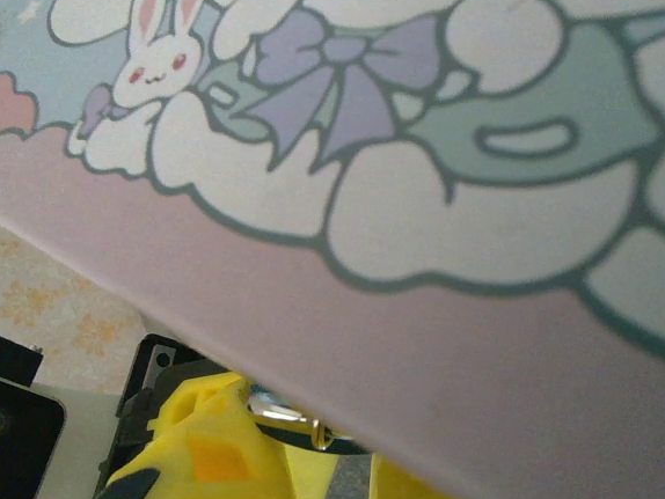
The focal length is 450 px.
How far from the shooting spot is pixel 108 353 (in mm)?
618

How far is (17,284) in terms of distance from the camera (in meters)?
0.547

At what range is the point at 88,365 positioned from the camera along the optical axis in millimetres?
601

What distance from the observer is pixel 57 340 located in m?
0.577

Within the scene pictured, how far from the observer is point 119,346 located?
62.8cm

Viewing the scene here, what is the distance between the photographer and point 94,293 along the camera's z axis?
605mm

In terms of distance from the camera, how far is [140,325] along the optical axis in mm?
646

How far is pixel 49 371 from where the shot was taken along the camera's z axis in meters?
0.571

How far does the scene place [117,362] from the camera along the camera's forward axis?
0.626 meters
